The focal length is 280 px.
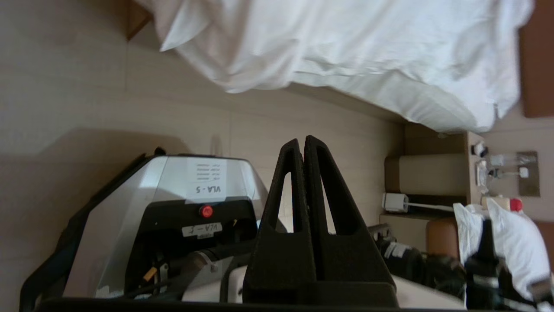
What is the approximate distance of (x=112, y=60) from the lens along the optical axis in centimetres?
70.2

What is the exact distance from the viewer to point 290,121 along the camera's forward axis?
1.187 meters

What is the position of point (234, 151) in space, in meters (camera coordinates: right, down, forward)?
(-0.150, -0.027, 0.987)

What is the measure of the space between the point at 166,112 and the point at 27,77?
30.2cm

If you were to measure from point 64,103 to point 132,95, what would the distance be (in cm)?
15.1

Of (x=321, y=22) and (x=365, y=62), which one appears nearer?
(x=321, y=22)

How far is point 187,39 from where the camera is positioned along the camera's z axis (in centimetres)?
35.4

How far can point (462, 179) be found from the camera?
1565 millimetres

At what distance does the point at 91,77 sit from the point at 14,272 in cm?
45.9

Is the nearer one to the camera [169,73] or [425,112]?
[169,73]

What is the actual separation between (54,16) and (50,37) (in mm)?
48

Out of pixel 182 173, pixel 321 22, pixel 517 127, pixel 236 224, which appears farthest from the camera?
pixel 517 127

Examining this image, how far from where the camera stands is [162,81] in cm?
79.2

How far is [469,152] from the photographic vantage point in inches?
60.11

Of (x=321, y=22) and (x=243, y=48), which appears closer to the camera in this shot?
(x=243, y=48)

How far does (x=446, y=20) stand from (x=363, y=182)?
1.198 meters

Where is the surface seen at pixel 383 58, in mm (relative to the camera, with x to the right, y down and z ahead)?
(211, -202, 559)

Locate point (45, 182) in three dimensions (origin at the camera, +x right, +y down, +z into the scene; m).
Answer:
(-0.517, 0.051, 0.624)

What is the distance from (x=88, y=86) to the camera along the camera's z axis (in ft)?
2.179

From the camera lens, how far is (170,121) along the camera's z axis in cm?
80.9

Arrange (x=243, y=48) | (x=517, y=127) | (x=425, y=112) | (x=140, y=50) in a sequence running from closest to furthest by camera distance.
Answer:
(x=243, y=48) → (x=140, y=50) → (x=425, y=112) → (x=517, y=127)

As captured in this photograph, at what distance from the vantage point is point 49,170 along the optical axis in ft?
2.057

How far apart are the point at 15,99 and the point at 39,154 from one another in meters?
0.117
